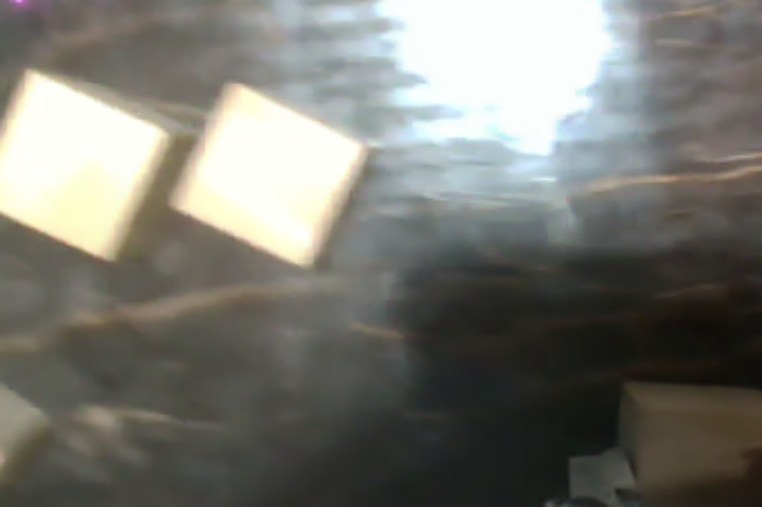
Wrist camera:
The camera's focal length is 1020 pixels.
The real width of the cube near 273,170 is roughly 1.3 inches.
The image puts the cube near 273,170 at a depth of 8.4 inches.
